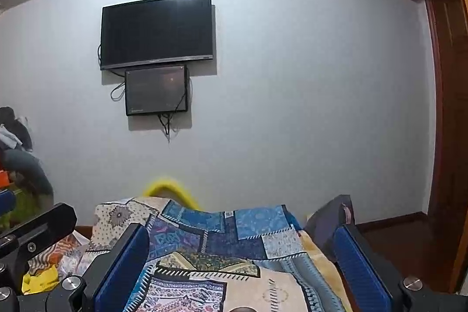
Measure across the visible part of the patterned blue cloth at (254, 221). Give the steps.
Real size ≈ 19.0 cm
Endpoints: (235, 225), (285, 217)
Apparent size = √((285 - 235)² + (225 - 217)²) = 51 px
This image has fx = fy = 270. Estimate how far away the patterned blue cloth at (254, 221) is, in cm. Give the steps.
Depth = focal length · real size / apparent size = 270 · 19.0 / 51 = 100.6 cm
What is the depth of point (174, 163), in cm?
167.2
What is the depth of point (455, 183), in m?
1.498
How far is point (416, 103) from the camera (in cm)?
173.8
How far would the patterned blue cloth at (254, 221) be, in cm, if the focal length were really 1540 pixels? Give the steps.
Depth = focal length · real size / apparent size = 1540 · 19.0 / 51 = 573.7 cm
